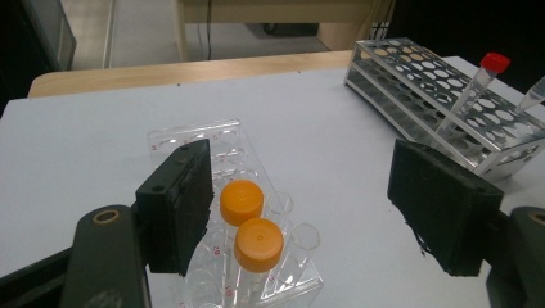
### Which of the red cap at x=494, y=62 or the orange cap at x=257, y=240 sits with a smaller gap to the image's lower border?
the orange cap

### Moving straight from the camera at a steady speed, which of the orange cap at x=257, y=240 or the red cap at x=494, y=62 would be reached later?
the red cap

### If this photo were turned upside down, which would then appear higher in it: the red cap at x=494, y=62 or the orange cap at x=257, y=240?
the orange cap

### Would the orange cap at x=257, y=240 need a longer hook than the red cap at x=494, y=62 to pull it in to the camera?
no

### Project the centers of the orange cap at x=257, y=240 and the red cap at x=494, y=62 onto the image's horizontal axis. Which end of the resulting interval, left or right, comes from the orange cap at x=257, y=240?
left

